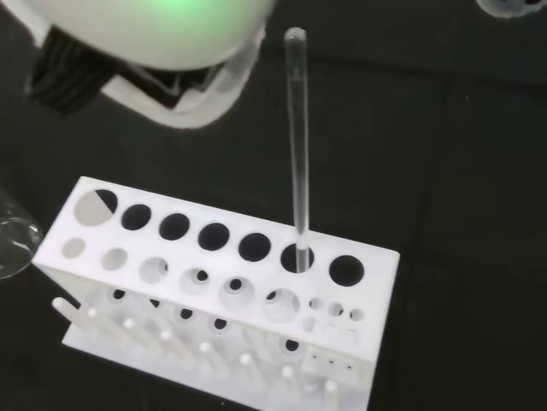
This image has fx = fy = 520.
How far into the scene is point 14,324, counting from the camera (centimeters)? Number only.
43.1
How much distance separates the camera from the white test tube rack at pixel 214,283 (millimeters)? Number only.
333
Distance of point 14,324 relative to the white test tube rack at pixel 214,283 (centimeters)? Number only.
20.6
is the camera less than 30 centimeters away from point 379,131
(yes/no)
No.
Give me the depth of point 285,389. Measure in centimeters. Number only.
38.1
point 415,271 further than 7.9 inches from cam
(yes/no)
Yes.
